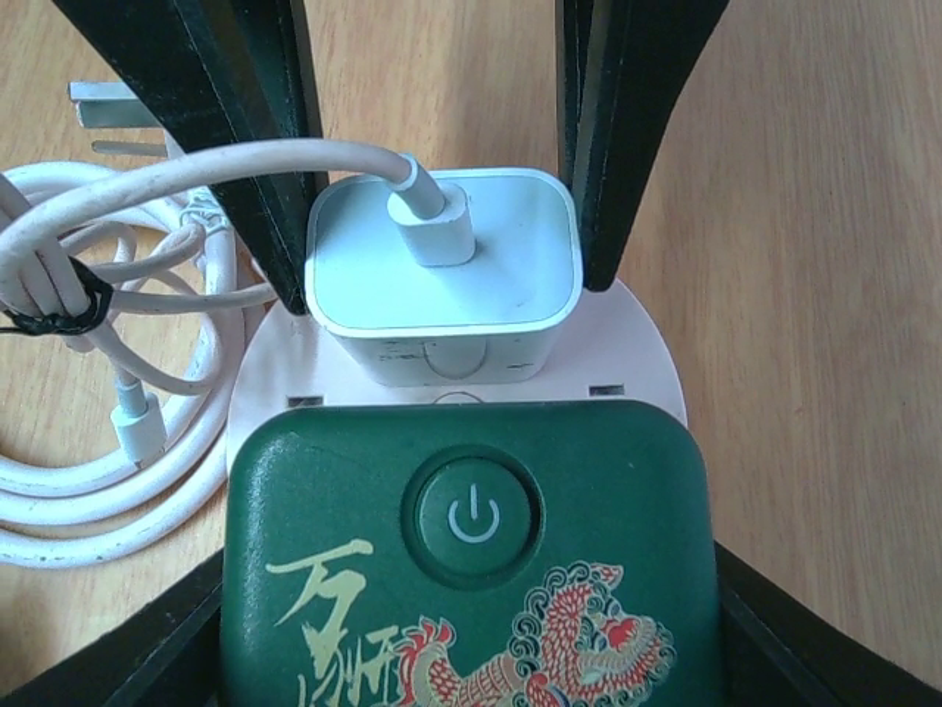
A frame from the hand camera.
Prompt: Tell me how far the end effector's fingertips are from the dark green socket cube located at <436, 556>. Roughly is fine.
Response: The dark green socket cube located at <436, 556> is 4 centimetres away.

